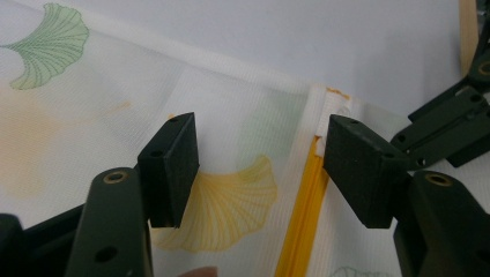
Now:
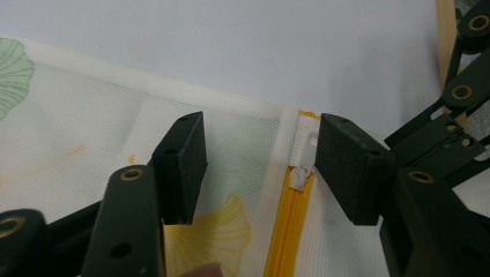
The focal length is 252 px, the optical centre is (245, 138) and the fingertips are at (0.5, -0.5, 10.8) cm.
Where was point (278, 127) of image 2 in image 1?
[307, 102]
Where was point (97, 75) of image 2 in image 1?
[143, 44]
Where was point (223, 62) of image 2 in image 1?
[257, 42]
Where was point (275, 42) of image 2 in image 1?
[305, 29]
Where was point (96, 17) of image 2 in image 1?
out of view
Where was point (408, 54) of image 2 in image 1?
[431, 48]
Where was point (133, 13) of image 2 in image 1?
out of view
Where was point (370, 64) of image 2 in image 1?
[395, 53]
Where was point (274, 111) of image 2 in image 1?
[303, 87]
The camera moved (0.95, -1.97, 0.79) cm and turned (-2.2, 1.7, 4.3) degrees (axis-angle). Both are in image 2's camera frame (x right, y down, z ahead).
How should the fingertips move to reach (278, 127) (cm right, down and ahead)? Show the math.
In image 1: (307, 102)
Lens distortion: small
With the camera's turn undone = (307, 102) rotated by (2.2, -1.7, -4.3) degrees = (296, 88)
Parallax in y = 88 - 127 = -39 px
Pixels from centre = 88 - 138 = -50 px
Depth = (focal length × move down - pixels from centre × move ahead) / parallax = (252 × (-1.97) - (-50) × 0.79) / (-39) = (-496.44 - (-39.5)) / (-39) = -456.94 / (-39) = 11.7 cm
Right of the camera = (x - centre x) × depth / focal length = (278 - 245) × 11.7 / 252 = 1.5 cm
Down from the camera = (y - centre y) × depth / focal length = (127 - 138) × 11.7 / 252 = -0.5 cm
From the fingertips = (right, down, depth) - fingertips = (1.5, -0.5, 11.7) - (0.5, -0.5, 10.8) = (1.0, 0.0, 0.9) cm
Between the fingers? maybe
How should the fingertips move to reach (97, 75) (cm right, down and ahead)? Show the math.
In image 1: (143, 44)
Lens distortion: small
With the camera's turn undone = (143, 44) rotated by (2.2, -1.7, -4.3) degrees = (125, 40)
Parallax in y = 40 - 75 = -35 px
Pixels from centre = 40 - 138 = -98 px
Depth = (focal length × move down - pixels from centre × move ahead) / parallax = (252 × (-1.97) - (-98) × 0.79) / (-35) = (-496.44 - (-77.42)) / (-35) = -419.02 / (-35) = 12.0 cm
Right of the camera = (x - centre x) × depth / focal length = (97 - 245) × 12.0 / 252 = -7.0 cm
Down from the camera = (y - centre y) × depth / focal length = (75 - 138) × 12.0 / 252 = -3.0 cm
From the fingertips = (right, down, depth) - fingertips = (-7.0, -3.0, 12.0) - (0.5, -0.5, 10.8) = (-7.5, -2.5, 1.2) cm
Between the fingers? no
